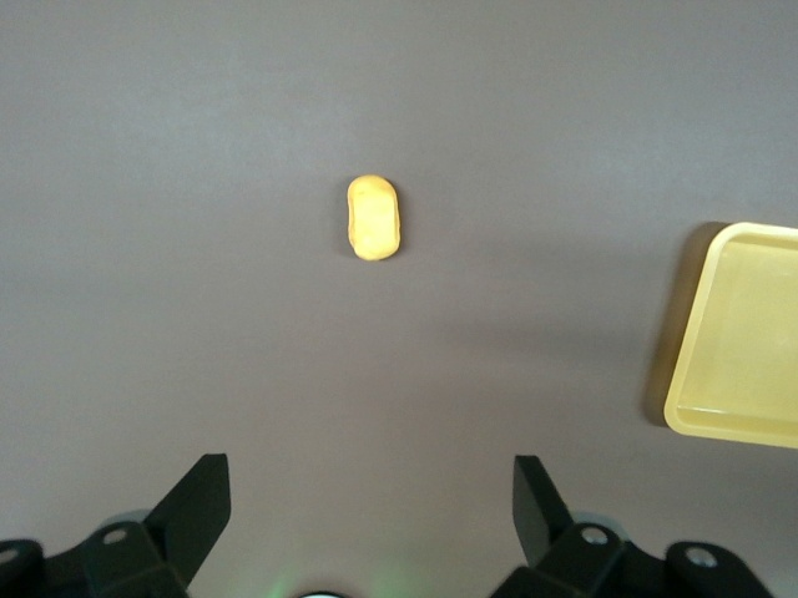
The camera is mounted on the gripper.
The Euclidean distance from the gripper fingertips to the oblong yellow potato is 0.377 m.
